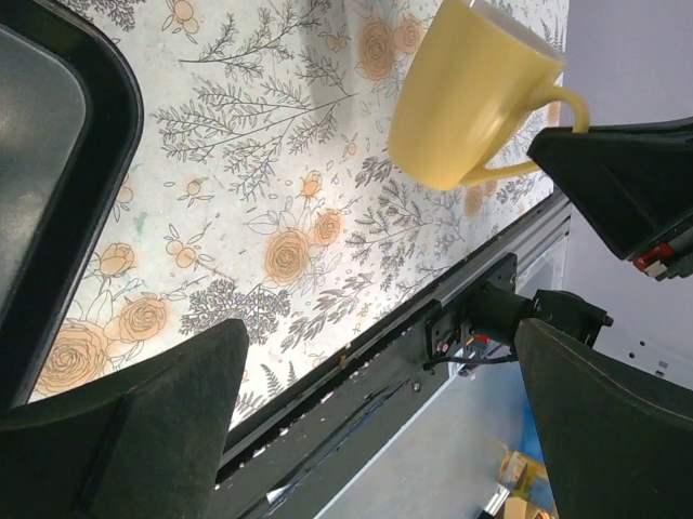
Question: Point (x=223, y=336) vs the mug at (x=465, y=97): is the first one nearer the camera? (yes/no)
Answer: yes

Question: I need to know: is point (x=601, y=328) nearer the camera than point (x=112, y=331) is? (yes/no)
Answer: no

Question: How far away does point (x=444, y=49) sit from the point where this was shot? Tell me briefly.
Answer: I'd estimate 25.2 centimeters.

Question: Compared with point (x=497, y=433), is point (x=88, y=437) farther from the camera? (yes/no)
Answer: no

Question: Estimate how far from the lens point (x=466, y=438) is. Tell me briefly.
Answer: I'd estimate 67.1 centimeters.

Question: how far away is the mug at (x=465, y=97) from point (x=466, y=438)
Tell me briefly.
Answer: Straight line: 55.9 centimeters.

Question: Please compute the straight-line distance between point (x=497, y=433) and point (x=601, y=328). Tell me briefly.
Answer: That's roughly 38.1 centimeters.

Question: Point (x=112, y=331) from point (x=444, y=49), distance? Tell me briefly.
Answer: Roughly 24.1 centimeters in a straight line.

